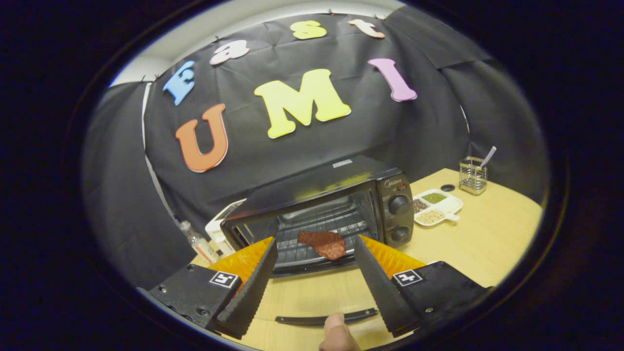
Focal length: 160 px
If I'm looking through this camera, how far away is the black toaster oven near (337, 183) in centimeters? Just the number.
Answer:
26.0
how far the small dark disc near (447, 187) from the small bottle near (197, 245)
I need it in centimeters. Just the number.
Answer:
87.8
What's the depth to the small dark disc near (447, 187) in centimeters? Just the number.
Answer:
41.0
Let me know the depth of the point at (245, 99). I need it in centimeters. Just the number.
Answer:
56.6
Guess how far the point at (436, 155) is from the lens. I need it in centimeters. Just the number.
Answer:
65.8
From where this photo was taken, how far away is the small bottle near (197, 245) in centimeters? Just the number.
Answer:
34.1
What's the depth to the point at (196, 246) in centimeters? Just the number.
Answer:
33.8
